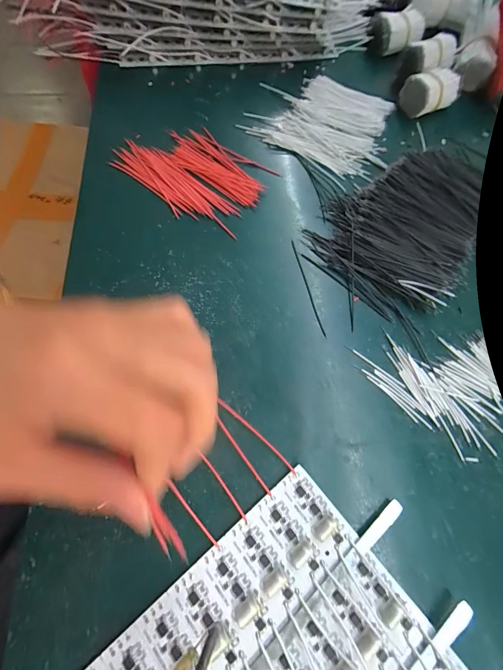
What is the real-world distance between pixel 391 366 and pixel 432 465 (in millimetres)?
63

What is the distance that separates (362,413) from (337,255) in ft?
0.388

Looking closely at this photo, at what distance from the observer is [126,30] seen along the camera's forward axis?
297 mm

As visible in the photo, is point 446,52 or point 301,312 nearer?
point 301,312

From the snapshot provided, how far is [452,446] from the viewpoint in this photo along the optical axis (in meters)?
0.187

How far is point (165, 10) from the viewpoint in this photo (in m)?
0.284

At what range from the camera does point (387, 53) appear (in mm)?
337

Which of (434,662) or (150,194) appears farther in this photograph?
(150,194)

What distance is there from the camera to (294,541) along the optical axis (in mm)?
162

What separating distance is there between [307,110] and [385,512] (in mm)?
345

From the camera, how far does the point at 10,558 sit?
243 mm

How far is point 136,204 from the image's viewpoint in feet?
0.793

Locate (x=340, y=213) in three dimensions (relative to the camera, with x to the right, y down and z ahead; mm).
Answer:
(72, -98, 247)

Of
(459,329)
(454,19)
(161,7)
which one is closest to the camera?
(459,329)

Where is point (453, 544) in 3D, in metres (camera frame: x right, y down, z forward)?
(0.111, 0.116, 0.168)

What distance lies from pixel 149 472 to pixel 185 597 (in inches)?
3.48

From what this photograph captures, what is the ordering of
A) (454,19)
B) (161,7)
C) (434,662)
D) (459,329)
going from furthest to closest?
(454,19) > (161,7) > (459,329) > (434,662)

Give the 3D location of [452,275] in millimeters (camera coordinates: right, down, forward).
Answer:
(149, -44, 227)

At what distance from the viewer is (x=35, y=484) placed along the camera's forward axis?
0.346 ft

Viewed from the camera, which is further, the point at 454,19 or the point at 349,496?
the point at 454,19

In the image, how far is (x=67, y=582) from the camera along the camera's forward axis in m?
0.152

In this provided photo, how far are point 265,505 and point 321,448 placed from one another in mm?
45

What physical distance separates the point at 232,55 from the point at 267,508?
42.5cm
